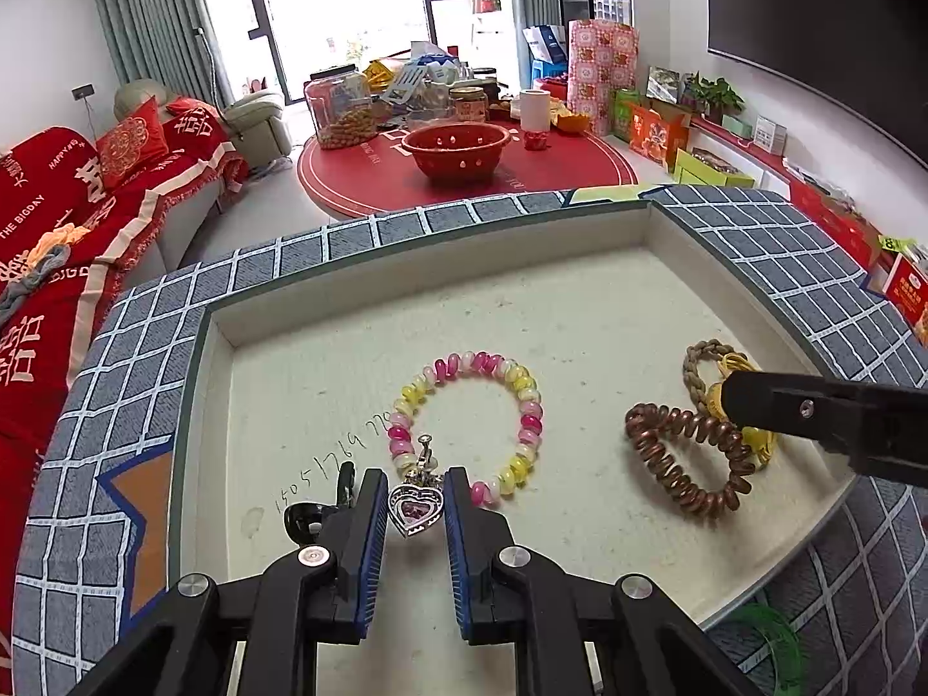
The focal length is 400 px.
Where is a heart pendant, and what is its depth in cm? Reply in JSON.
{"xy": [414, 506], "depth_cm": 12.1}
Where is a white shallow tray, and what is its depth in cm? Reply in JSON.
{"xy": [600, 302], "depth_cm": 20.3}
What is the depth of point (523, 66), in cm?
232.5
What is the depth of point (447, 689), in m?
0.101
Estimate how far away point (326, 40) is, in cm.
293.0
